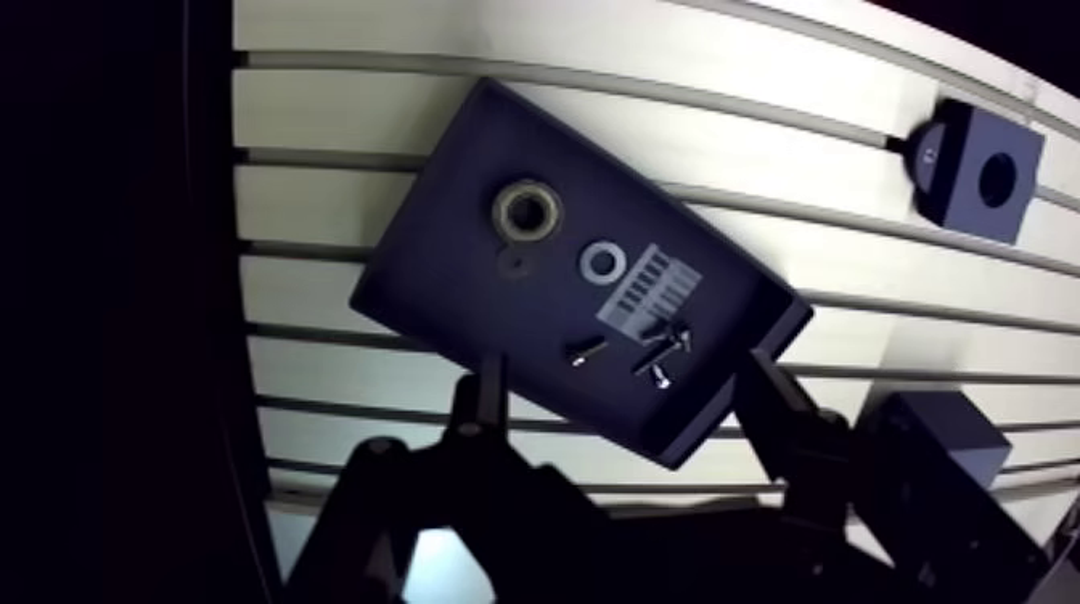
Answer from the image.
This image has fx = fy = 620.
Judging by the image, how wide do you think the small washer is? Roughly is fine. Answer: Approx. 23 mm.
Kindly provide the distance between the small washer at column 606, row 259 and the housing at column 976, row 167. Roughly is fine. Answer: Approx. 227 mm.
For this image, determine the depth of the dark shallow tray. Roughly is fine. Answer: Approx. 295 mm.
